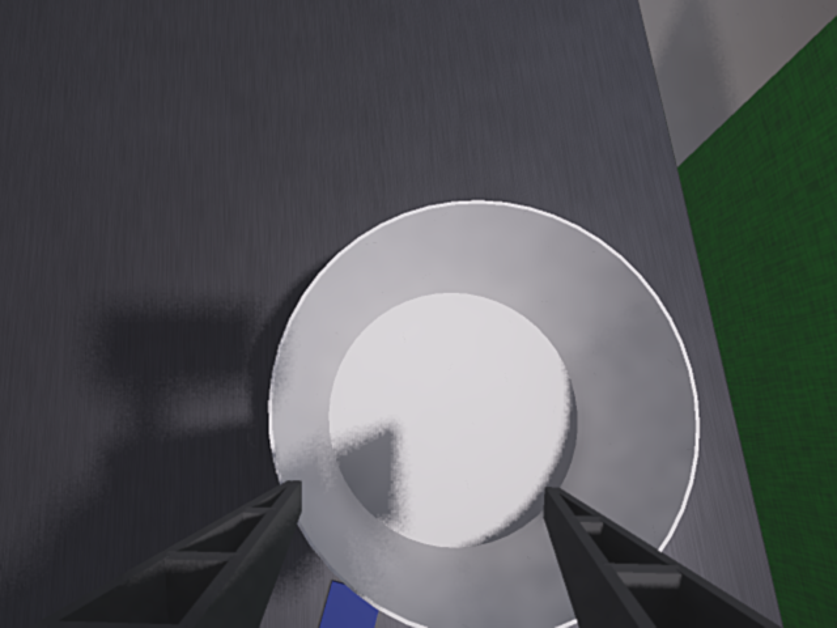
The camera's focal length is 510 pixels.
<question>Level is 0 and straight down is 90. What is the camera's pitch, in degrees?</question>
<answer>76 degrees.</answer>
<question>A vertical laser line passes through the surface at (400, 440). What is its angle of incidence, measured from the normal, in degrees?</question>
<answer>0 degrees.</answer>
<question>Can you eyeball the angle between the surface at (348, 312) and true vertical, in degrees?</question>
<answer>5 degrees.</answer>
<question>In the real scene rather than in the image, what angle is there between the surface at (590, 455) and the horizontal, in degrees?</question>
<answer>84 degrees.</answer>
